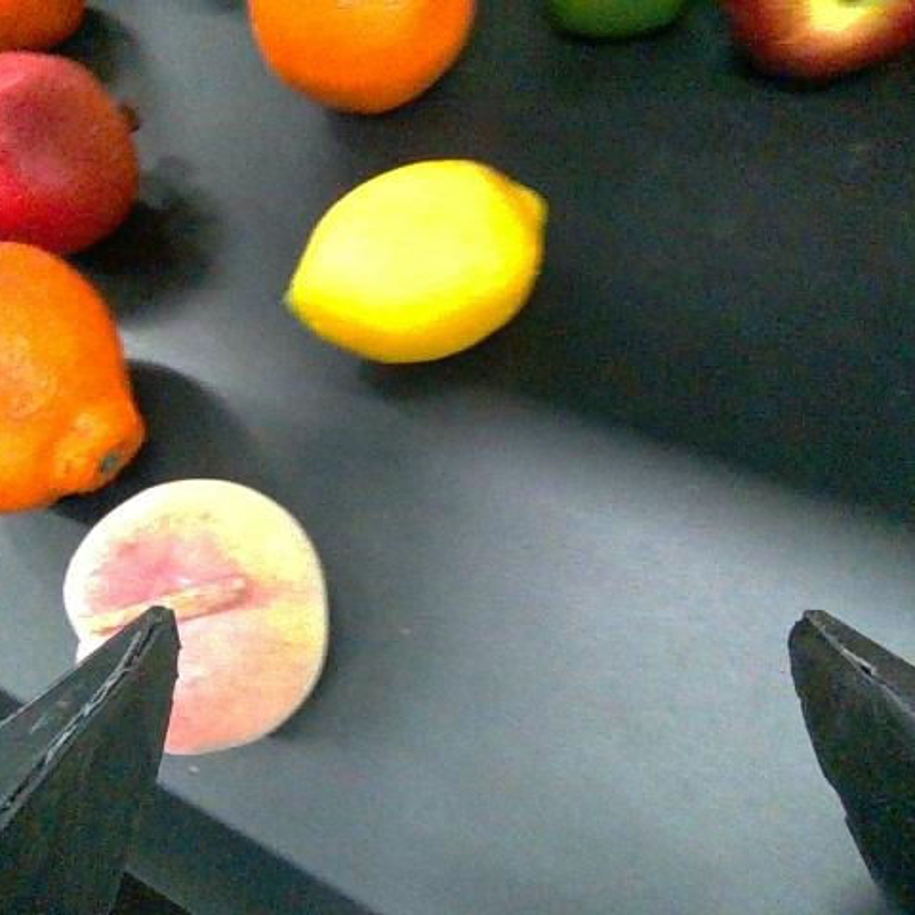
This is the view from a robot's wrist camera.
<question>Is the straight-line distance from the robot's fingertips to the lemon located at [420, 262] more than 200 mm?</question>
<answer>No.</answer>
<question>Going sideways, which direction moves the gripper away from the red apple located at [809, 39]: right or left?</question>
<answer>Left.</answer>
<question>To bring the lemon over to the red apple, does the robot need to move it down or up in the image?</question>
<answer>Up.</answer>
